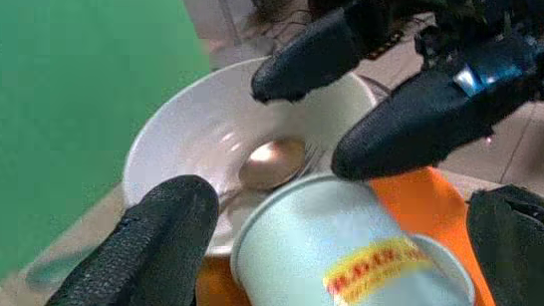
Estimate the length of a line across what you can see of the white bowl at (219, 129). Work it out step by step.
Actual span ≈ 16.4 cm
Opposite edges: (130, 151), (372, 93)
Span in pixels = √((372 - 130)² + (151 - 93)²) = 249 px
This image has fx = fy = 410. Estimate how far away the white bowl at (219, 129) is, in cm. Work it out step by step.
Distance from the camera = focal length · actual span / span in pixels = 410 · 16.4 / 249 = 27.0 cm
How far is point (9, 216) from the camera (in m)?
0.29
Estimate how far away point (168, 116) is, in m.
0.29
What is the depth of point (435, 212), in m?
0.25
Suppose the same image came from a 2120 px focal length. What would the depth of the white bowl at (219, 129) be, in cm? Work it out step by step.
Distance from the camera = focal length · actual span / span in pixels = 2120 · 16.4 / 249 = 139.6 cm
